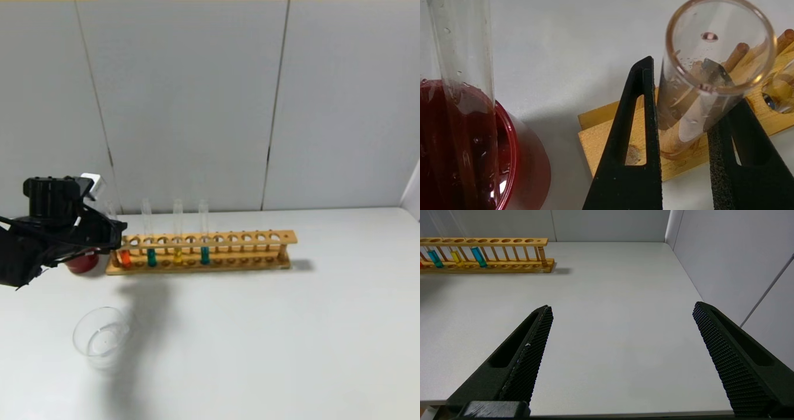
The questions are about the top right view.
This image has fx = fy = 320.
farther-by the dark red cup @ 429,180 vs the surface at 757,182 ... 11.7 cm
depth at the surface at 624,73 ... 24.7 cm
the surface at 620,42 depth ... 25.5 cm
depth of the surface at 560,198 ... 22.6 cm
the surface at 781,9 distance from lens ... 25.2 cm
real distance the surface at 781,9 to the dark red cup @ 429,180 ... 28.3 cm
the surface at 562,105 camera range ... 24.4 cm
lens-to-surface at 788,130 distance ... 22.4 cm
